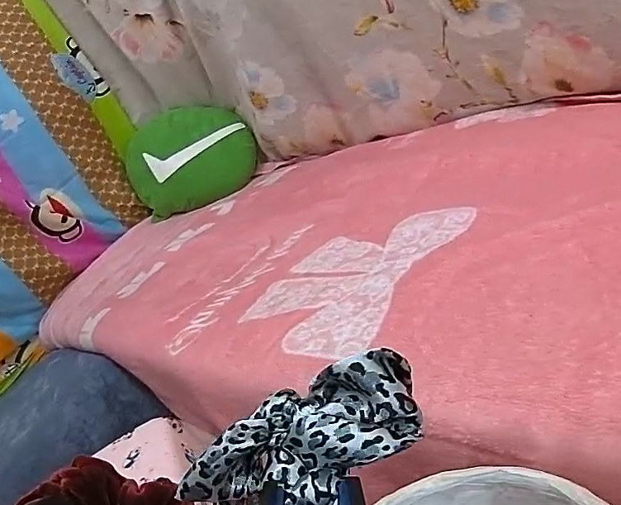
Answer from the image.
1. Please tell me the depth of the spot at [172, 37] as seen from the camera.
It's about 1203 mm away.
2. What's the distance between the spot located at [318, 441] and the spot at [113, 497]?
Just about 81 mm.
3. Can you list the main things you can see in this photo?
Pink blanket, green cushion, floral curtain, leopard-print scrunchie, dark red scrunchie, white rim of a container
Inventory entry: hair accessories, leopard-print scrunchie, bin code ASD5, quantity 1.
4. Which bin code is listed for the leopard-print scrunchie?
ASD5
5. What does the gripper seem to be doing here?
Holding or moving a scrunchie
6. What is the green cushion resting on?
The pink blanket
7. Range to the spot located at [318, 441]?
The spot located at [318, 441] sits about 114 mm away.
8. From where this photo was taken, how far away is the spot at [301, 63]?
Around 1076 mm.
